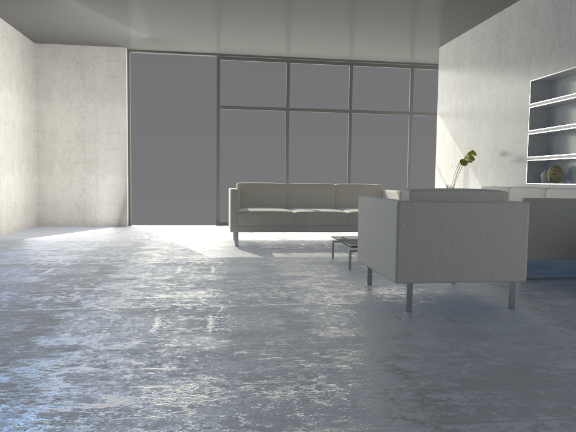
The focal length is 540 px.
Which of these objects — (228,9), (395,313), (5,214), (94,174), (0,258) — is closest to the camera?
(395,313)

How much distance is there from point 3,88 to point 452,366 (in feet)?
20.2

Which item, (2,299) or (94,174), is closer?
(2,299)

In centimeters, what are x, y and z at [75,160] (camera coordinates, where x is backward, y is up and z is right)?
(-753, 78, -296)

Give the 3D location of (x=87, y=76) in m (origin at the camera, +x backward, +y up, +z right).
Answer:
(-7.48, 1.94, -2.77)

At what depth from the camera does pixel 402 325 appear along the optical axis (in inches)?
102

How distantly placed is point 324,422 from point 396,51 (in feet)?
22.0

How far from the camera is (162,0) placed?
549 cm

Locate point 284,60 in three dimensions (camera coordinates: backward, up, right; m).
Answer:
(-7.97, 2.31, -0.06)

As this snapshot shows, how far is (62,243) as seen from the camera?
5.61 m

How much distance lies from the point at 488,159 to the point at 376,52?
2.55m

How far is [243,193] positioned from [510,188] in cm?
280

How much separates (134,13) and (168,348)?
15.8 feet

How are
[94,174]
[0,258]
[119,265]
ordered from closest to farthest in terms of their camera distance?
[119,265], [0,258], [94,174]

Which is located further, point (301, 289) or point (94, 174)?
point (94, 174)

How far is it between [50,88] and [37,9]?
5.59 ft

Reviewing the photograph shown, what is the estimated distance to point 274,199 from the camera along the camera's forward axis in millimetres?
6132

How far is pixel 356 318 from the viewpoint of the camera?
2722 millimetres

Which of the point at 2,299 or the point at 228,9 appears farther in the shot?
the point at 228,9

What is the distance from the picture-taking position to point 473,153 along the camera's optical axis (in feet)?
19.1

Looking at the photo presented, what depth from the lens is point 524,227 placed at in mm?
2908

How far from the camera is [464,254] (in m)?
2.87

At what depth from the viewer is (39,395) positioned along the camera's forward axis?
172cm
